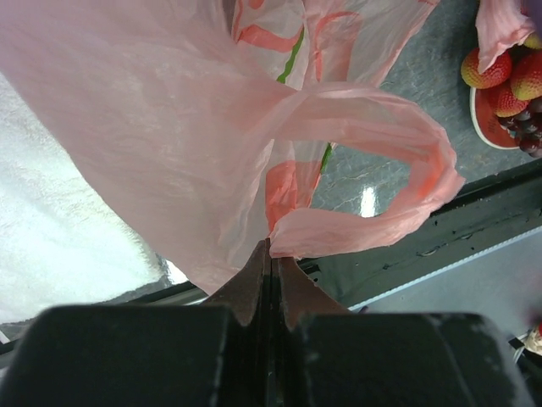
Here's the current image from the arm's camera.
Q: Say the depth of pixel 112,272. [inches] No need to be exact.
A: Looks like 10 inches.
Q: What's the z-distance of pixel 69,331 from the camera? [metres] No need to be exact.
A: Somewhere near 0.03 metres.
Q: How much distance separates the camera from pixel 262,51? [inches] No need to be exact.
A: Depth: 9 inches.
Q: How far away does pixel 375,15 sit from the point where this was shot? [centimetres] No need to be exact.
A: I'd estimate 23 centimetres.
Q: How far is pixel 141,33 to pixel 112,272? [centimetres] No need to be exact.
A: 17 centimetres
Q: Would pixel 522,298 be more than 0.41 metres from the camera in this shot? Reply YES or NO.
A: YES.
